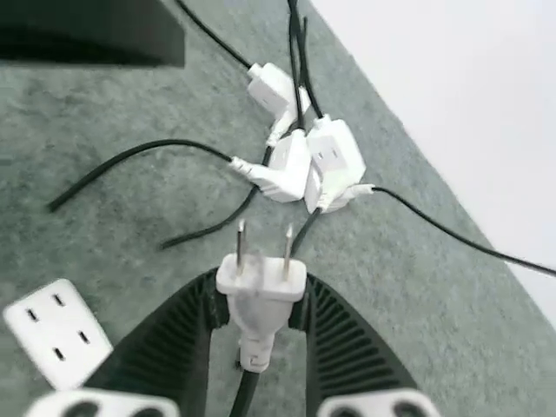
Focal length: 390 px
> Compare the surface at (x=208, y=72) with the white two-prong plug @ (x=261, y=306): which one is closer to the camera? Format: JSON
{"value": "white two-prong plug @ (x=261, y=306)"}
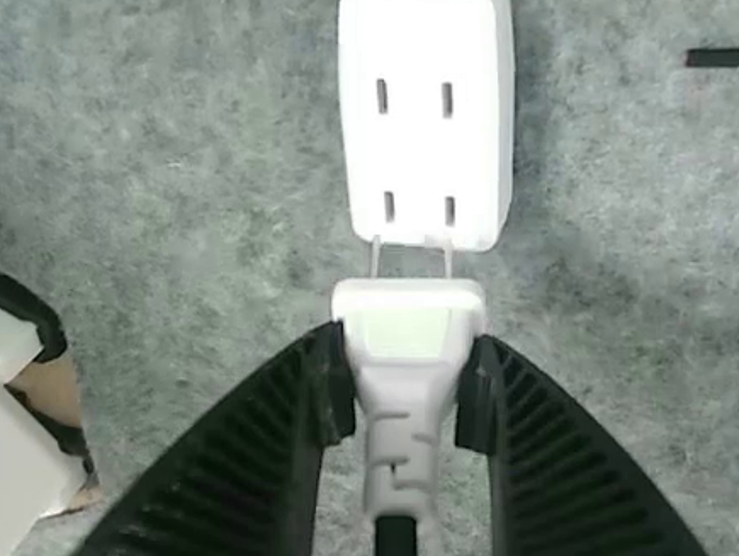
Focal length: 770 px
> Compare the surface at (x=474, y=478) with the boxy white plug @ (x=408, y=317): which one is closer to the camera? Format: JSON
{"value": "boxy white plug @ (x=408, y=317)"}
